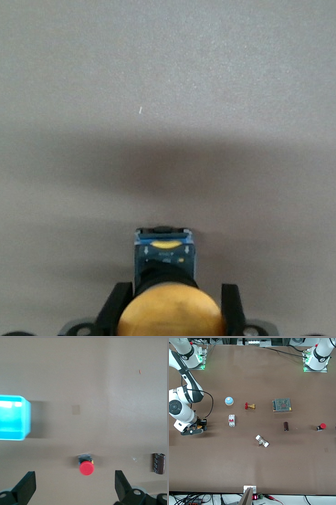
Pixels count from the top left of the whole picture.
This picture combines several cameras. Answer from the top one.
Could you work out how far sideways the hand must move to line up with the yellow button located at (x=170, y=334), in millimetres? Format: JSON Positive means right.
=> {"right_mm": -1}
